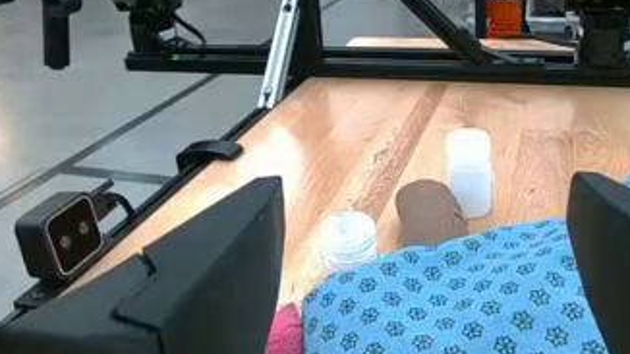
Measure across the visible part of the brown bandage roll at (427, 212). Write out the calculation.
Actual span ≈ 4.4 cm
Edges: (398, 216), (459, 208)
Span in pixels = √((459 - 398)² + (216 - 208)²) = 62 px
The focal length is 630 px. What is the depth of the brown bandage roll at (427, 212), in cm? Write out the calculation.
Depth = focal length · actual span / span in pixels = 630 · 4.4 / 62 = 44.7 cm
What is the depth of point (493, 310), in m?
0.28
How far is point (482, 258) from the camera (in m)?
0.33
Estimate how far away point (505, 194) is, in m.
0.49
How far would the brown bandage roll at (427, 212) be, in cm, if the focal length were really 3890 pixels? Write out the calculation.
Depth = focal length · actual span / span in pixels = 3890 · 4.4 / 62 = 276.1 cm
